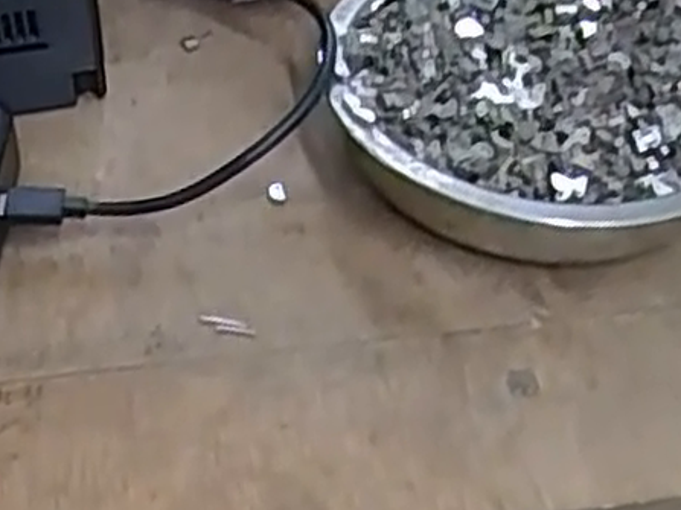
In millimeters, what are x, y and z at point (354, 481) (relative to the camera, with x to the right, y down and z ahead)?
(3, 51, 261)

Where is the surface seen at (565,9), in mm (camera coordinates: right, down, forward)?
(67, -73, 340)

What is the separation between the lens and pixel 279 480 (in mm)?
259

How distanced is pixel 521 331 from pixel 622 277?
33 mm

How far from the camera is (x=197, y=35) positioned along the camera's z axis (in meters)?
0.36

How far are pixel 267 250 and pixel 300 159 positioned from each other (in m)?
0.04

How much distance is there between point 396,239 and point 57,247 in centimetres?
9.2

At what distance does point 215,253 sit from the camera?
30.4 cm

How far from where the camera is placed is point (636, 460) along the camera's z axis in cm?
27.1

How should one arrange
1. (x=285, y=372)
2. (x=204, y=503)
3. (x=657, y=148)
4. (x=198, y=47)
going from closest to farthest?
(x=204, y=503)
(x=285, y=372)
(x=657, y=148)
(x=198, y=47)

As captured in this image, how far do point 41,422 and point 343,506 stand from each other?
0.07 metres

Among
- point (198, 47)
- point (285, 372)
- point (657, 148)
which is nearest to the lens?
point (285, 372)

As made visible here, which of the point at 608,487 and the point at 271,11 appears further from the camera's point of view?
the point at 271,11

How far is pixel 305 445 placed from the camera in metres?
0.27

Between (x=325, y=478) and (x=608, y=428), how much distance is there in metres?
0.07

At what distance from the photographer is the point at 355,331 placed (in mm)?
289

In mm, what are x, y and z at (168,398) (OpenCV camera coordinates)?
(-41, 34, 272)

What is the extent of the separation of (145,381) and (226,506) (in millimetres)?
39

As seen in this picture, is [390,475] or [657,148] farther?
[657,148]

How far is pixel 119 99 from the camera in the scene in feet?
1.12

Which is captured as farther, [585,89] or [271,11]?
[271,11]

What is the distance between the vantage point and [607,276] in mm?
304

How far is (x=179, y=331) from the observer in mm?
285
